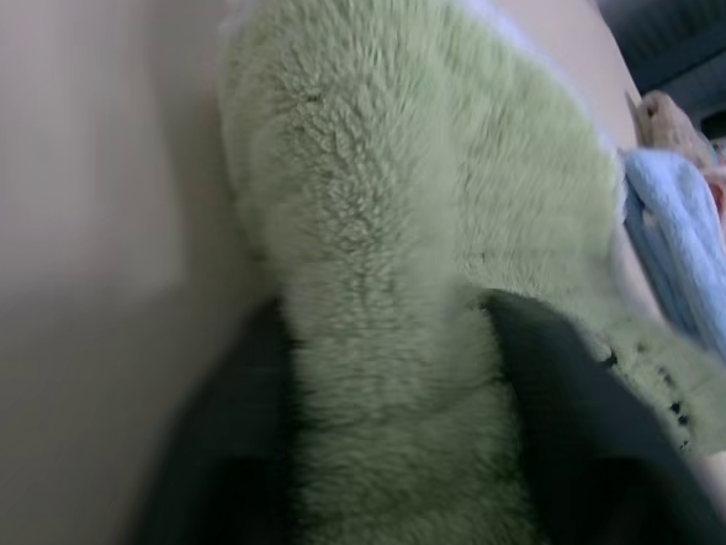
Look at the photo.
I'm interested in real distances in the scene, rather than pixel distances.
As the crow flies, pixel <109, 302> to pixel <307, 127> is 42 mm.
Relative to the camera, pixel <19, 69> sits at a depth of 80 mm.
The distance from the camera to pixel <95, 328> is 75 mm.
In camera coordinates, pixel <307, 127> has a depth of 74 mm.
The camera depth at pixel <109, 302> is 77 mm.
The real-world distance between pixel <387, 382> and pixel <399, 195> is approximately 28 mm.
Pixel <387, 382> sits 70 mm from the camera.
